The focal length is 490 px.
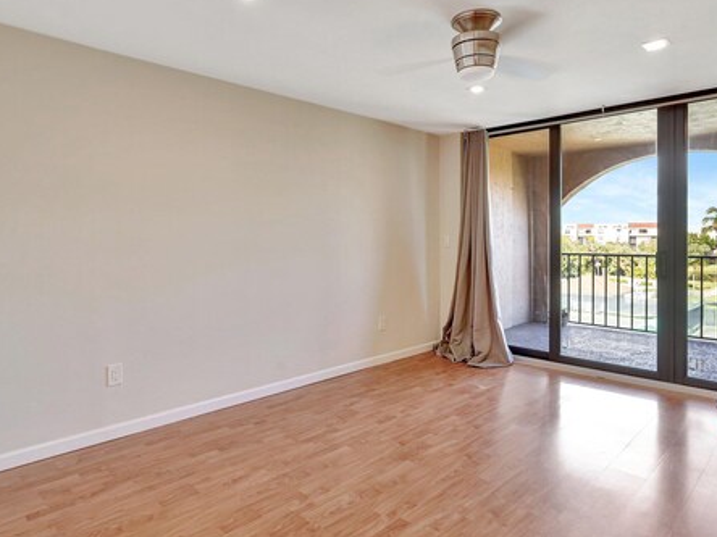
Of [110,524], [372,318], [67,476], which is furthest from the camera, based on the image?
[372,318]

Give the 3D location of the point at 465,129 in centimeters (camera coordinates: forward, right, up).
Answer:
(484, 109, 141)

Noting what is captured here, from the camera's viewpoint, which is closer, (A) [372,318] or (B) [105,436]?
(B) [105,436]

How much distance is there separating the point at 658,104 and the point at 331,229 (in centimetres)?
278

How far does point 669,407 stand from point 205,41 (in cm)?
388

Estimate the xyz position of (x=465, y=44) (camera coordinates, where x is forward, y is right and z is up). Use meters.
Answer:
(2.36, 0.54, 1.12)

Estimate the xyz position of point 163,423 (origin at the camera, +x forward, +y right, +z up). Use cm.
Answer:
(325, -125, -99)

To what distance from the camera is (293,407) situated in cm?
356

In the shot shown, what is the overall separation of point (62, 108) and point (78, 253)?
0.82 metres

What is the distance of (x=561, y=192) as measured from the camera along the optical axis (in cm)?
443

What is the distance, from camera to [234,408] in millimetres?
3538

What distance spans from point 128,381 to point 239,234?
3.91 ft

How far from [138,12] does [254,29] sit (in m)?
0.56

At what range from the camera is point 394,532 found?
207 cm

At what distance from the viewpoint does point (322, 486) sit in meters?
2.46

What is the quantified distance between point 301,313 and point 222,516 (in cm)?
193

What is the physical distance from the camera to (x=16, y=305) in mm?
2659

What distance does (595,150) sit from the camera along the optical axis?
434cm

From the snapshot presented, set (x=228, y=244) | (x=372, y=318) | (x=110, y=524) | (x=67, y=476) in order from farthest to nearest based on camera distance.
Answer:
1. (x=372, y=318)
2. (x=228, y=244)
3. (x=67, y=476)
4. (x=110, y=524)

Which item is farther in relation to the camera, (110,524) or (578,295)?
(578,295)

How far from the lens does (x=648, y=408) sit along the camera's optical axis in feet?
11.3

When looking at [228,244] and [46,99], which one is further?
[228,244]

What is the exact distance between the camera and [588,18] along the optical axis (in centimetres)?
234
